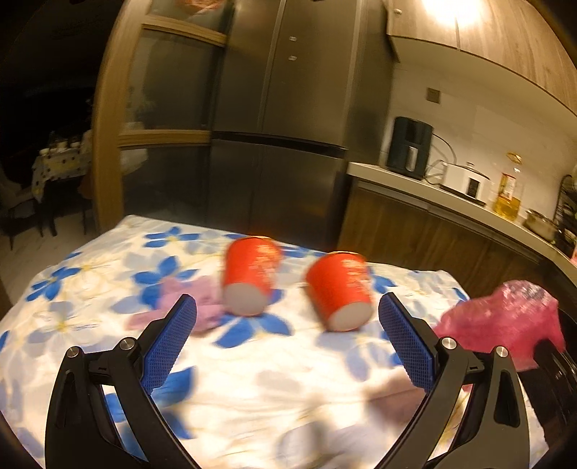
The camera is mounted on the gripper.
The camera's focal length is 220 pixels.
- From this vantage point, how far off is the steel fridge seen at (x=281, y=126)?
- 78.1 centimetres
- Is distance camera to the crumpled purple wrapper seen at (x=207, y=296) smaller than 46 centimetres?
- yes
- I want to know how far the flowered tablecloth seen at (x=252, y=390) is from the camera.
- 15.0 centimetres
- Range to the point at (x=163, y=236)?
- 35.4 centimetres
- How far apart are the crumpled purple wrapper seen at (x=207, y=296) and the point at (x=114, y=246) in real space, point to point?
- 22.5 centimetres
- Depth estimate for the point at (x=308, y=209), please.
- 82.1 centimetres
